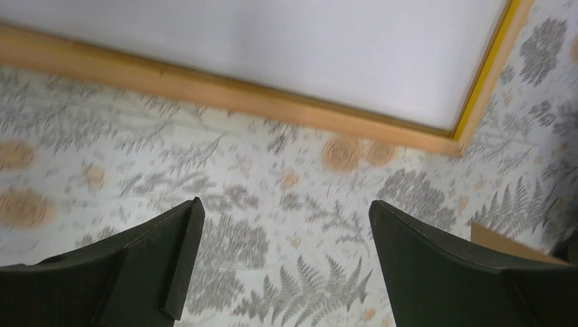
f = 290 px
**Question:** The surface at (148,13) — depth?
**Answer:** Approximately 17.8 cm.

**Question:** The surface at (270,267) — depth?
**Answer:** Approximately 28.1 cm.

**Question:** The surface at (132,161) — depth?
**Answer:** Approximately 20.7 cm.

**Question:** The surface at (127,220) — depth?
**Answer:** Approximately 22.1 cm.

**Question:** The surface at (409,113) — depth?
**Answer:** Approximately 26.3 cm.

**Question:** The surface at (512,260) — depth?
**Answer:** Approximately 7.0 cm.

